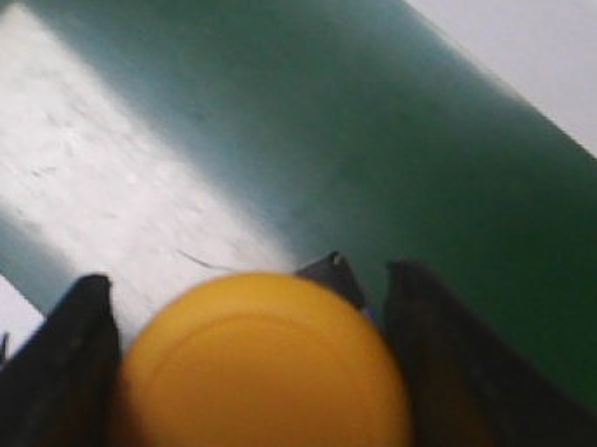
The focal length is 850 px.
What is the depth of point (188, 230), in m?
0.260
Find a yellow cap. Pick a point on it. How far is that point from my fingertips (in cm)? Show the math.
Where the fingertips would meet: at (267, 338), depth ≈ 11.7 cm
Yellow cap: at (260, 411), depth ≈ 9.9 cm
Forward = object depth − fingertip depth = 9.9 − 11.7 = -1.8 cm
Right of the fingertips ≈ -0.1 cm
Down from the fingertips ≈ 0.4 cm
Distance = √(forward² + right² + down²) = √((-1.8)² + (-0.1)² + 0.4²) = 1.8 cm
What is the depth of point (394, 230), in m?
0.259
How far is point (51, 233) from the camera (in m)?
0.261
